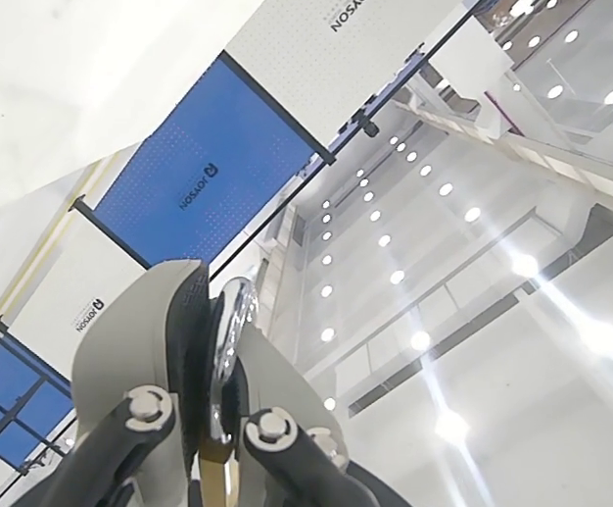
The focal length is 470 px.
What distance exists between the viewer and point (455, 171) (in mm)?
10691

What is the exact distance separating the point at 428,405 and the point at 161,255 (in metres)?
6.595

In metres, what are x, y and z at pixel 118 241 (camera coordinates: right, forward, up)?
(-1.499, 3.630, 0.109)

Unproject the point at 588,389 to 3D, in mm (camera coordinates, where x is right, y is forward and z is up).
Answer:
(4177, 7442, -2037)

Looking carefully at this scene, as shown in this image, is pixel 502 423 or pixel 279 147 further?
pixel 502 423

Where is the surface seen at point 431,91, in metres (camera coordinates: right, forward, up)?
(2.512, 10.599, 3.287)

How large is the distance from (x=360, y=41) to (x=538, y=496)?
7.029 m

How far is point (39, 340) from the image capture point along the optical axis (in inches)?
163.87

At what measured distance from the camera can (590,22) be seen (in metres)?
10.073

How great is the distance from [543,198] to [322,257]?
461.5 centimetres

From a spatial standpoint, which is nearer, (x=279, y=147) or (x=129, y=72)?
(x=129, y=72)

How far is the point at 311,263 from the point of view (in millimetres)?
11679

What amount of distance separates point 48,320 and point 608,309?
26.509ft

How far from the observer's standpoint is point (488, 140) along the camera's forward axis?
10131 mm

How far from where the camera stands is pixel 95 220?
354.8 centimetres

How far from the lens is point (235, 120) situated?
128.16 inches

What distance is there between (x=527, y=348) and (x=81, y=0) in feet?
29.588

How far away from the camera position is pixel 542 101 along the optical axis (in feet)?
32.754

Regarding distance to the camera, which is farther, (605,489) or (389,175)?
(389,175)

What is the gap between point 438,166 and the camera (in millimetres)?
11058

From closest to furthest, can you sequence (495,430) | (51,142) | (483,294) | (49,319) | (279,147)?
(51,142), (279,147), (49,319), (495,430), (483,294)

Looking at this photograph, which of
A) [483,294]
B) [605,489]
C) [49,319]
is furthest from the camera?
[483,294]

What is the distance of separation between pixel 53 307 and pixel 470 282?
7.440 m
